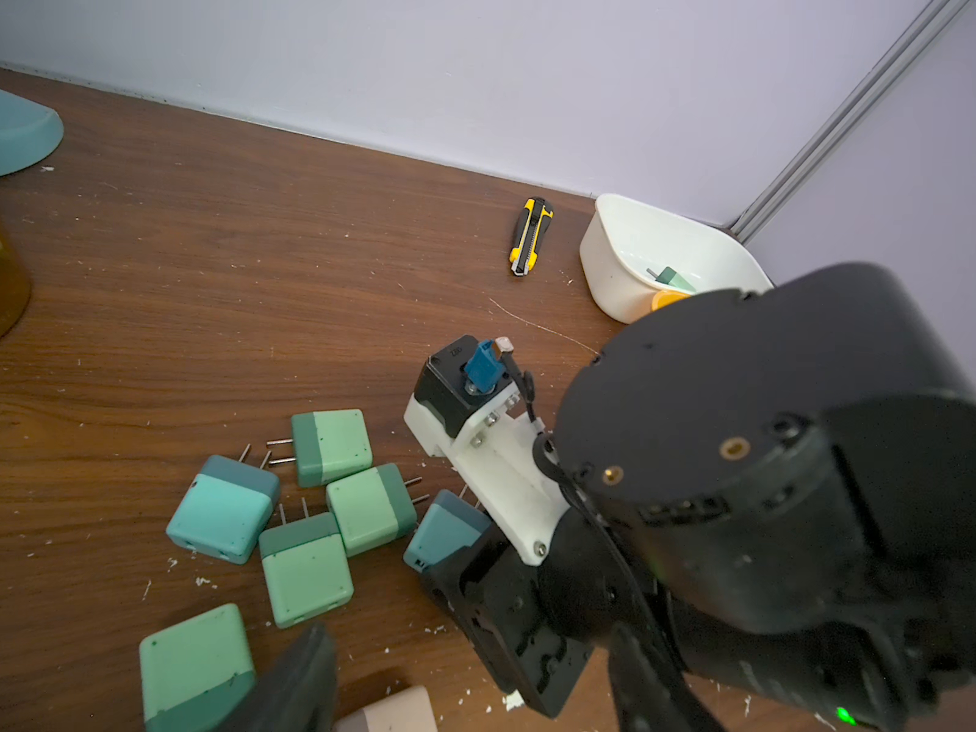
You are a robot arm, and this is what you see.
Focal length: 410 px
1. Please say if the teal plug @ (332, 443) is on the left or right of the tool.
left
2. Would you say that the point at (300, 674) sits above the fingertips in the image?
no
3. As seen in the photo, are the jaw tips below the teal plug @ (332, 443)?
yes
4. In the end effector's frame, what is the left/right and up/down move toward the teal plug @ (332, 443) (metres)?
left 0.084 metres, down 0.054 metres
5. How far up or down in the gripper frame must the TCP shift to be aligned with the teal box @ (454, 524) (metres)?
down 0.093 metres
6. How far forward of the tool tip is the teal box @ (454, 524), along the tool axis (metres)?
approximately 0.133 metres
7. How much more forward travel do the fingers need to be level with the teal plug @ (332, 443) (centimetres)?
approximately 15.7 centimetres
